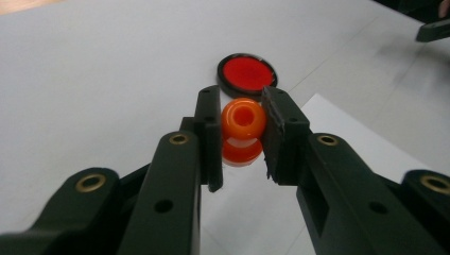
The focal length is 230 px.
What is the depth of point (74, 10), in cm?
29.0
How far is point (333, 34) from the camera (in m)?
0.363
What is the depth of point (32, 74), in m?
0.219
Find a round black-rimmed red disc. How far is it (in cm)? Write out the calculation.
Pixel: (245, 72)
Edge pixels: (218, 72), (277, 80)
Size in the image = √((277 - 218)² + (80 - 72)²) = 60 px
Real size ≈ 6.5 cm
Depth = focal length · real size / size in the image = 230 · 6.5 / 60 = 24.9 cm
